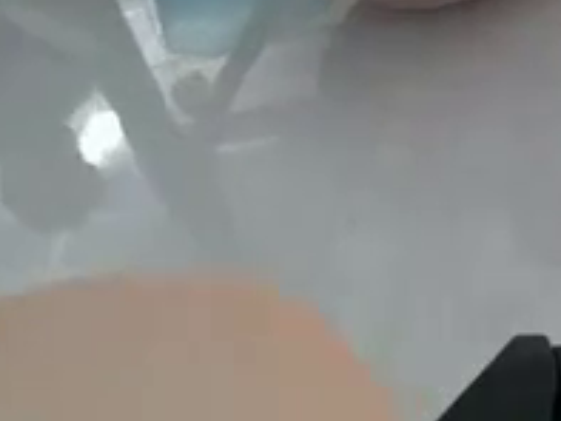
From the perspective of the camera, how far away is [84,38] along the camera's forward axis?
0.58 m

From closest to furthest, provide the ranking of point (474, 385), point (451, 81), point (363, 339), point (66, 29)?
point (474, 385) → point (363, 339) → point (451, 81) → point (66, 29)

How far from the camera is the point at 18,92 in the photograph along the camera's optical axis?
550mm

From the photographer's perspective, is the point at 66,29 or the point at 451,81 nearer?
the point at 451,81

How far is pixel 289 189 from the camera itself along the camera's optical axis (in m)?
0.38

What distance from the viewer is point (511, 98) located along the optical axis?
382mm

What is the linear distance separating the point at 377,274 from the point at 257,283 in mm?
45

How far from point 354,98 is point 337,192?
0.07 meters

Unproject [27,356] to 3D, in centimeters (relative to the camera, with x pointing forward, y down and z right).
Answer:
(35.5, 5.3, -8.8)

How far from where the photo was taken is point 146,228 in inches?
15.50

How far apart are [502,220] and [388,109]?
0.335 feet

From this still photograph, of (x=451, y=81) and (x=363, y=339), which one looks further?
(x=451, y=81)

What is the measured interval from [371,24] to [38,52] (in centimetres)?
21.8

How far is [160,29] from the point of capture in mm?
560

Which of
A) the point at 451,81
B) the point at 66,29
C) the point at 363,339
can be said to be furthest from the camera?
the point at 66,29

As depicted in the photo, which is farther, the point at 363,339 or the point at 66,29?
the point at 66,29

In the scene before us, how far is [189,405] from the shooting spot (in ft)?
1.00

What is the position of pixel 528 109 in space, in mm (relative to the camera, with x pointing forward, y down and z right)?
(370, -42, 103)

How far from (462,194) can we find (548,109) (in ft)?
0.20

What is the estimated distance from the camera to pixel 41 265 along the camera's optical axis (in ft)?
1.31

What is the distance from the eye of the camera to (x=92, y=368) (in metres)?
0.34

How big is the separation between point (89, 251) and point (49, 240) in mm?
25

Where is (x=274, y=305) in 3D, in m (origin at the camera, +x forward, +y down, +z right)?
(0.327, 0.033, 0.000)
